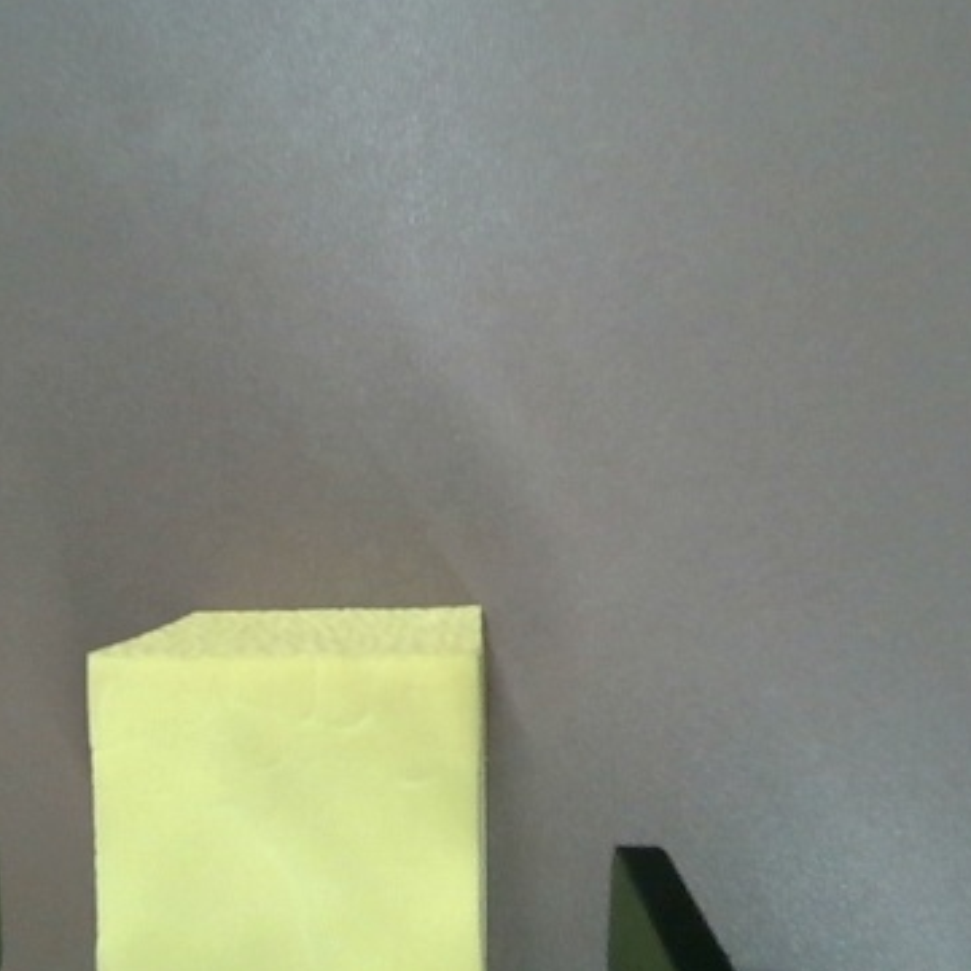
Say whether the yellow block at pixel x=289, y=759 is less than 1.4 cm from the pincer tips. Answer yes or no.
No

